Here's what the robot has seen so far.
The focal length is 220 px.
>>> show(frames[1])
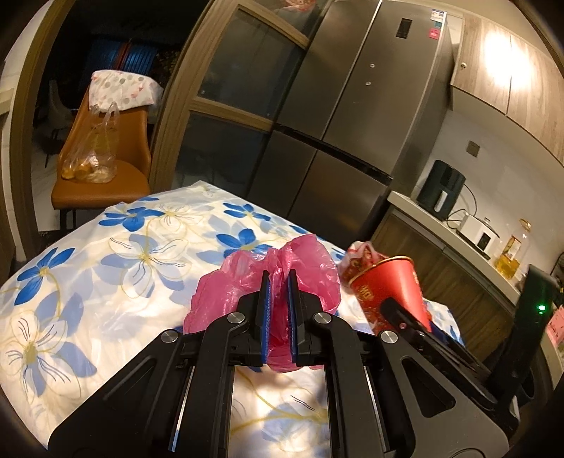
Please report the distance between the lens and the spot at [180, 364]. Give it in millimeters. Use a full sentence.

The distance between the camera and the spot at [180, 364] comes out to 57mm.

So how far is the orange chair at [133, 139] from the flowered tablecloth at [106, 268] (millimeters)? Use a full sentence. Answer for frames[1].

From the orange chair at [133, 139] to the flowered tablecloth at [106, 268] it is 939mm.

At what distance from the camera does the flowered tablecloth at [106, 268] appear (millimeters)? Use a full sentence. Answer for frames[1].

Judging by eye, the flowered tablecloth at [106, 268] is 169mm from the camera.

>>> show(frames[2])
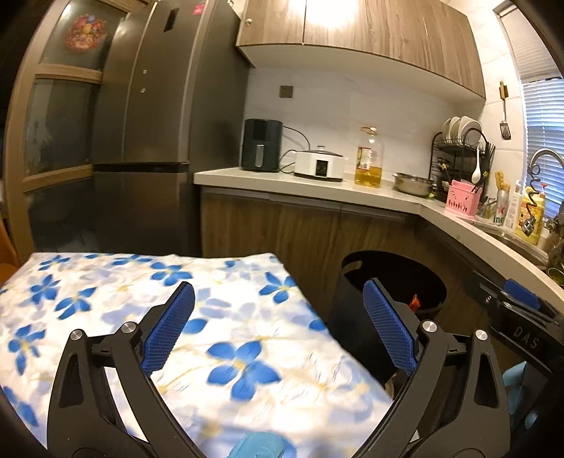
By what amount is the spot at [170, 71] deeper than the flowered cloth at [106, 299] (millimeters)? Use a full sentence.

The spot at [170, 71] sits deeper in the scene than the flowered cloth at [106, 299], by 371mm.

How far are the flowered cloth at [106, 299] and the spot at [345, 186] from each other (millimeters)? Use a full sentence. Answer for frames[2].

The distance separating the flowered cloth at [106, 299] and the spot at [345, 186] is roughly 911mm.

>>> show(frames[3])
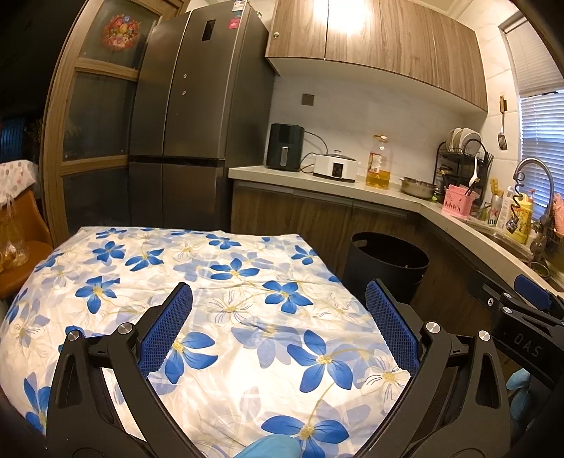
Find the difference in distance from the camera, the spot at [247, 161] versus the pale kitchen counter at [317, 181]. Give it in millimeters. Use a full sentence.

The spot at [247, 161] is farther from the camera than the pale kitchen counter at [317, 181] by 286mm.

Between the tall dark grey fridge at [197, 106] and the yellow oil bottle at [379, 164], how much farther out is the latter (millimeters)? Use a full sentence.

Depth-wise, the yellow oil bottle at [379, 164] exceeds the tall dark grey fridge at [197, 106] by 308mm.

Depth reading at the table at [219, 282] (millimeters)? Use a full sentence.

From the lens, the table at [219, 282] is about 390mm away.

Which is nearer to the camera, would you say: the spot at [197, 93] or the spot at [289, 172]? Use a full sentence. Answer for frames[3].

Weighing the spot at [197, 93] against the spot at [289, 172] for camera distance, the nearer is the spot at [197, 93].

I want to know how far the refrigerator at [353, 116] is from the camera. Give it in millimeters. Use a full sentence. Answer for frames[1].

Judging by eye, the refrigerator at [353, 116] is 804mm from the camera.

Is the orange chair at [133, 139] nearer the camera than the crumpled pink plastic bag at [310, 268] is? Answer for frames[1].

no

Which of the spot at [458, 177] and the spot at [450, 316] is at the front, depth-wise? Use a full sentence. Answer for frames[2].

The nearer to the camera, of the spot at [458, 177] and the spot at [450, 316], is the spot at [450, 316].

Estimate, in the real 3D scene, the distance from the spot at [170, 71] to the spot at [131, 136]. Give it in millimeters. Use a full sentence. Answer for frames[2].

The segment joining the spot at [170, 71] and the spot at [131, 136] has a length of 340mm.

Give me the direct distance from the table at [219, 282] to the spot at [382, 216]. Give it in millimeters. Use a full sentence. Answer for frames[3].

The estimated distance from the spot at [382, 216] to the table at [219, 282] is 853mm.

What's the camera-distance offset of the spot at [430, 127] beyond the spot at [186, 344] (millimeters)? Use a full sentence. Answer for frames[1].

The depth gap between the spot at [186, 344] and the farther spot at [430, 127] is 757mm.

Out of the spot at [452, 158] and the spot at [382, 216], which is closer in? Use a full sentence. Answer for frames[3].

From the camera's viewpoint, the closer of the spot at [452, 158] and the spot at [382, 216] is the spot at [382, 216].

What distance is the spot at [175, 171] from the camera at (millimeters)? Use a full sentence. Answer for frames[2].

Measured from the camera, the spot at [175, 171] is 771mm away.

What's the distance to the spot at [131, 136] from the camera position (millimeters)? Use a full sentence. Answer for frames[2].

The spot at [131, 136] has a depth from the camera of 748mm.

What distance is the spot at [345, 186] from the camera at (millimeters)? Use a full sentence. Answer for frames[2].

Seen from the camera, the spot at [345, 186] lies at a depth of 896mm.

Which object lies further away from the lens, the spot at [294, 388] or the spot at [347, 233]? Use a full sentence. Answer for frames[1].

Of the two, the spot at [294, 388] and the spot at [347, 233], the farther is the spot at [347, 233].

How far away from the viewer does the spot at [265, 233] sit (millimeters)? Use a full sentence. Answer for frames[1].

The camera is separated from the spot at [265, 233] by 393mm.

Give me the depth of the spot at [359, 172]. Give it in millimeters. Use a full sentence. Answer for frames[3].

The estimated depth of the spot at [359, 172] from the camera is 1430mm.

